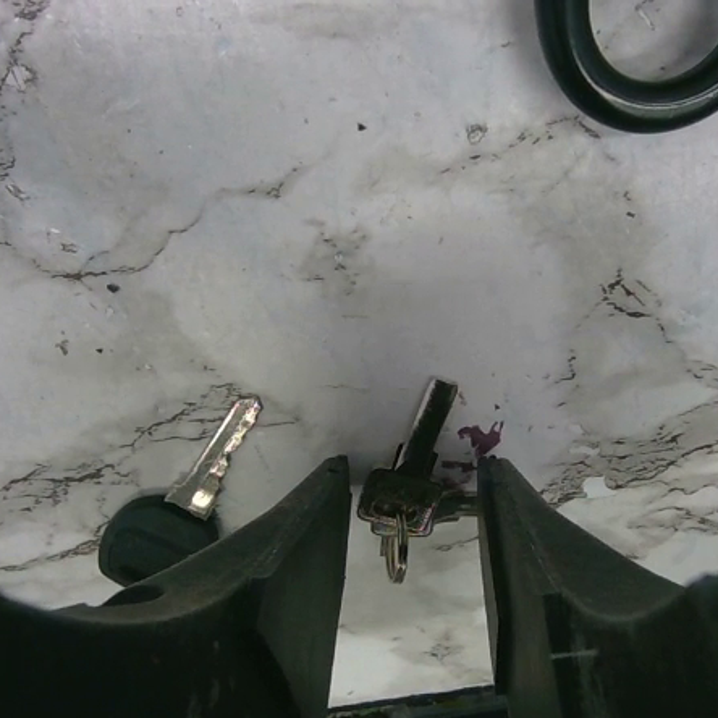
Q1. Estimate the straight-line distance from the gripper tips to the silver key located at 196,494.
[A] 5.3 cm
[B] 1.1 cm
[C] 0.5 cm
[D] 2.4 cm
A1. [A]

